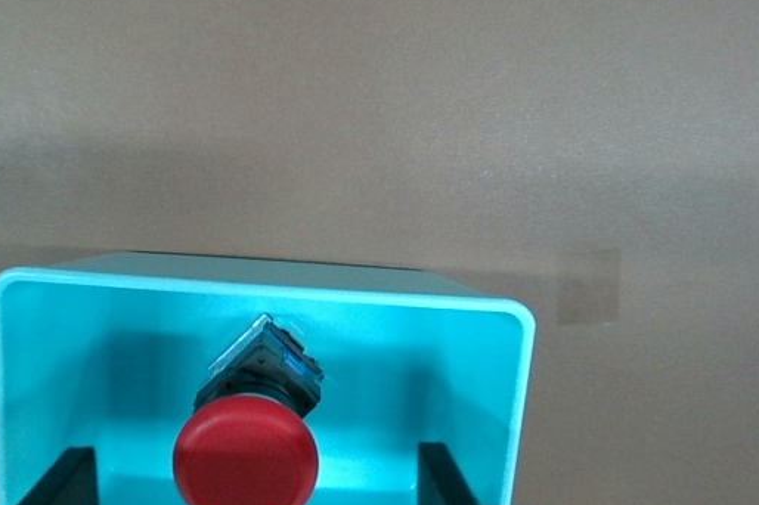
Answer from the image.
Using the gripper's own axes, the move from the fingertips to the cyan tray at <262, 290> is zero centimetres right, five centimetres up and one centimetre forward.
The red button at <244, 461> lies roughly one centimetre from the fingertips.
